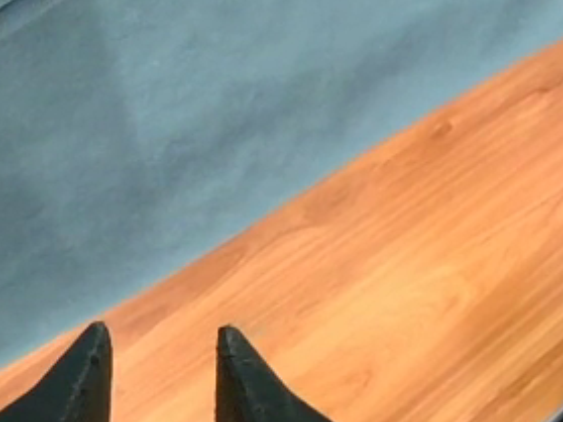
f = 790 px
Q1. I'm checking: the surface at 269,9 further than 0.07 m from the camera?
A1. yes

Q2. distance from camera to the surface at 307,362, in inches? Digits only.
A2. 11

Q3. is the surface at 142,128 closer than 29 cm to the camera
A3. yes

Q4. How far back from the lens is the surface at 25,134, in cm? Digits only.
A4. 15

